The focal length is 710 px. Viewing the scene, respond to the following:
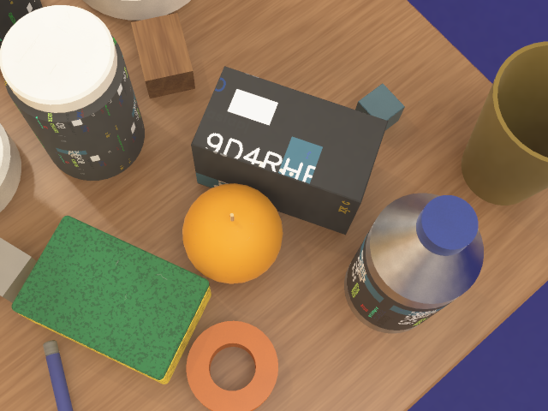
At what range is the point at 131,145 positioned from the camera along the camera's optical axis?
521mm

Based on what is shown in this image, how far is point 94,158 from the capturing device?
501 millimetres

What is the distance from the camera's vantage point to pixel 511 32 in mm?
1309

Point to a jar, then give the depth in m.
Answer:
[74, 91], 0.427 m

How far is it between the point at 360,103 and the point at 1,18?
277 millimetres

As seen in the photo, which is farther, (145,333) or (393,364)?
(393,364)

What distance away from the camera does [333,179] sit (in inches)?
18.59

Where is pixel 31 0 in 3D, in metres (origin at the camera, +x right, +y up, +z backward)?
(-0.188, 0.158, -0.552)

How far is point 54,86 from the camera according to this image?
0.427 metres

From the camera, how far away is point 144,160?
1.811 ft

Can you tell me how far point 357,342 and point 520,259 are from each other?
0.141 metres

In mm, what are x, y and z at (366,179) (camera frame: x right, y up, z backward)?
(62, 17, -473)

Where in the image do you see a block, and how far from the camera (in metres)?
[163, 55], 0.550 metres

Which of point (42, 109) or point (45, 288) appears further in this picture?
point (45, 288)

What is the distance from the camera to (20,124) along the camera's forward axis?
557 millimetres

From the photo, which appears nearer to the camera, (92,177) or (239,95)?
(239,95)

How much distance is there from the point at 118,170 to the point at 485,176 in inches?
10.64

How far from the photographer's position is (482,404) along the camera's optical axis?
1093 mm

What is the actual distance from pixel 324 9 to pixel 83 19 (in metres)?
0.232

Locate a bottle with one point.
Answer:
[414,261]
